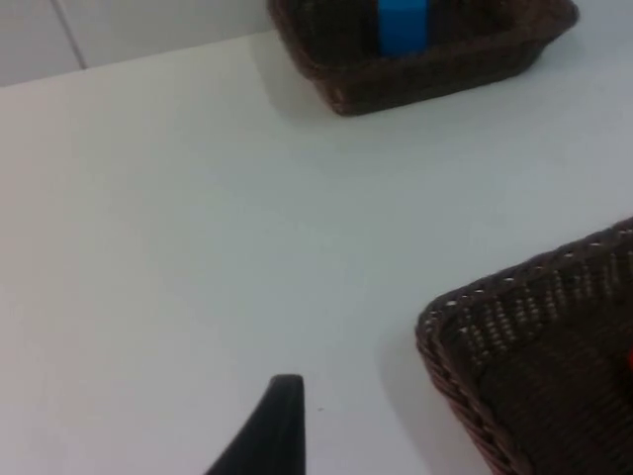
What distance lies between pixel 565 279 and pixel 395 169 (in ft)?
0.674

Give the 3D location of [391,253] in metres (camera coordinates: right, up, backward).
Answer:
(0.060, -0.004, -0.512)

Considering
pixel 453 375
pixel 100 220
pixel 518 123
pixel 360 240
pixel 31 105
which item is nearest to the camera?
pixel 453 375

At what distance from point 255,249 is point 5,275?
0.703 feet

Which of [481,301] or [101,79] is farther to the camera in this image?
[101,79]

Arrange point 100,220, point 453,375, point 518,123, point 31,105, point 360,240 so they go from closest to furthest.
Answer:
1. point 453,375
2. point 360,240
3. point 100,220
4. point 518,123
5. point 31,105

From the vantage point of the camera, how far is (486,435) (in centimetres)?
34.3

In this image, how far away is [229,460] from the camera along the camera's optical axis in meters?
0.086

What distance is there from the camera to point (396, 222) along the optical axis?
0.534m

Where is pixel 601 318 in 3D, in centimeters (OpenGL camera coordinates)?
(20.6, -5.0, -44.7)

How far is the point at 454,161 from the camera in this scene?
0.579 metres

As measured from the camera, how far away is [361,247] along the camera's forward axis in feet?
1.699

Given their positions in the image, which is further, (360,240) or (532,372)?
(360,240)

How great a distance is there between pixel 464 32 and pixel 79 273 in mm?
488

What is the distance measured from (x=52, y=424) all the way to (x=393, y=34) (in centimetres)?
48.9

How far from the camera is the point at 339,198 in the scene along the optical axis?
558 mm

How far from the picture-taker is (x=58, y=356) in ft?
1.532

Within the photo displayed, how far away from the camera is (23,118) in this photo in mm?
669

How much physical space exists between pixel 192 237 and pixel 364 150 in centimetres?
18.9

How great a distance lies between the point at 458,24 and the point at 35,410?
23.14 inches

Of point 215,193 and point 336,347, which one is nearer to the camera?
point 336,347

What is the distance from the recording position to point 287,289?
1.622ft

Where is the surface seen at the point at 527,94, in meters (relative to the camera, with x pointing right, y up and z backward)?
(0.216, 0.161, -0.637)
